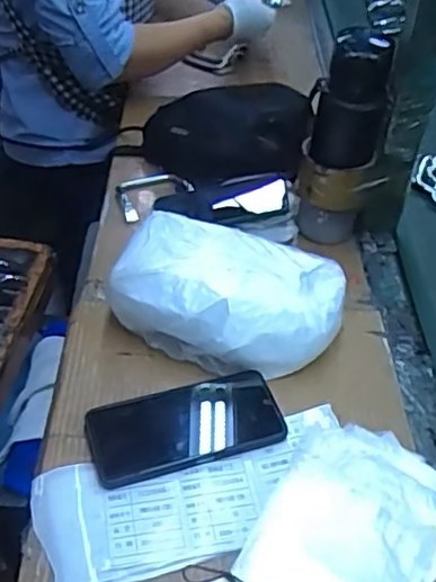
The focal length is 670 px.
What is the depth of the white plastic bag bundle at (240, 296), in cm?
65.4
